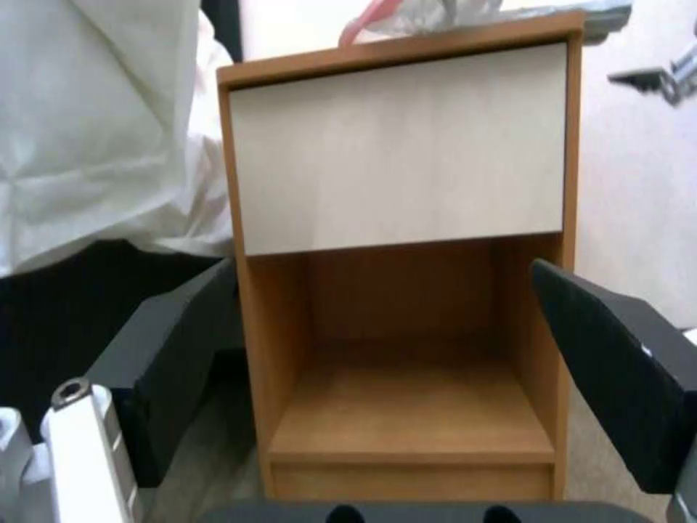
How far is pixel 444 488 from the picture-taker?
46.1cm

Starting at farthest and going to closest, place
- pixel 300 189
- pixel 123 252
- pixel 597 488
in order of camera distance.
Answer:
pixel 597 488, pixel 300 189, pixel 123 252

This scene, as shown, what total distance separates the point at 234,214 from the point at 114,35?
201 millimetres

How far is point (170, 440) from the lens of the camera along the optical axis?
83 mm

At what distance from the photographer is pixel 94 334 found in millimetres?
317

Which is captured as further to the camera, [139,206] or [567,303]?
[139,206]

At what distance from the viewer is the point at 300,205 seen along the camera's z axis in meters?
0.41

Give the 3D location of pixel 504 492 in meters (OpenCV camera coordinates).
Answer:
(0.198, 0.221, 0.449)

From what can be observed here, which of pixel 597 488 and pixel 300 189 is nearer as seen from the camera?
pixel 300 189

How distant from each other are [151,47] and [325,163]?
188 millimetres

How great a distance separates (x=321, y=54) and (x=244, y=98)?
0.10 metres

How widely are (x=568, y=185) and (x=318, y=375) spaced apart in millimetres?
440

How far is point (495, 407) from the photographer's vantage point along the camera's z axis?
1.670 feet

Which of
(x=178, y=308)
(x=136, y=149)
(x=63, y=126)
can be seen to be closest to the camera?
(x=178, y=308)

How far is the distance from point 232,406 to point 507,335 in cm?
53.3

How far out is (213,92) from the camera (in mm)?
515

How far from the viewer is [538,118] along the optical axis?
1.187 ft

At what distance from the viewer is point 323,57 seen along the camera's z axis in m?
0.36

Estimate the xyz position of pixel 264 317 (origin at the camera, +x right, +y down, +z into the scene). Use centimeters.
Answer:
(-11.6, 5.8, 48.7)

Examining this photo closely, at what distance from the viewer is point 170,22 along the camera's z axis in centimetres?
25.5

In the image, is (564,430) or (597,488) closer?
(564,430)

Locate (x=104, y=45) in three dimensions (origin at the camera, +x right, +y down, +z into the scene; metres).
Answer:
(-0.170, -0.113, 0.244)

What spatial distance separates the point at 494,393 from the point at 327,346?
0.33 m
